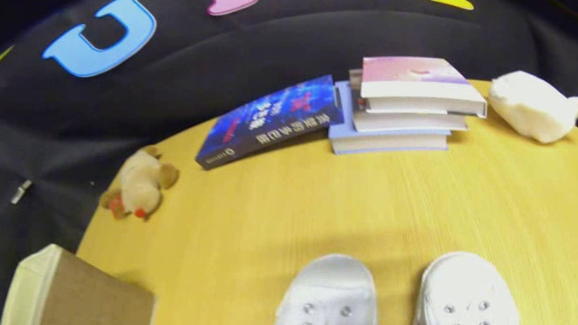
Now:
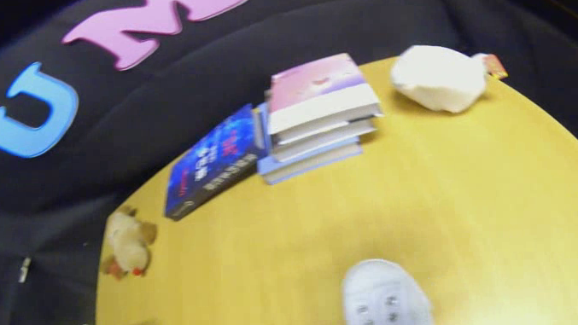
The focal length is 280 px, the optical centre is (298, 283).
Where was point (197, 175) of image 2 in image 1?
[251, 124]
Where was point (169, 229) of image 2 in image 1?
[194, 177]
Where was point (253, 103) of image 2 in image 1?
[333, 77]
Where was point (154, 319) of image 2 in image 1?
[142, 271]
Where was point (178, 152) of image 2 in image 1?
[228, 109]
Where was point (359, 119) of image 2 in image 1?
[459, 114]
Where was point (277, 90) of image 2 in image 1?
[370, 69]
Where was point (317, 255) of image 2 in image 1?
[380, 238]
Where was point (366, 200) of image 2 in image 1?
[449, 194]
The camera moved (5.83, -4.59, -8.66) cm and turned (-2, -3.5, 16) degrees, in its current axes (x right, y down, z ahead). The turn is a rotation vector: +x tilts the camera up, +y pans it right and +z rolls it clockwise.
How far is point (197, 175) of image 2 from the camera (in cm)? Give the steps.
In image 1: (251, 124)
Lens distortion: too large to triangulate
Depth ~ 46.7 cm
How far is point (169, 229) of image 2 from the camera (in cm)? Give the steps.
In image 1: (194, 177)
Lens distortion: too large to triangulate
Depth ~ 56.1 cm
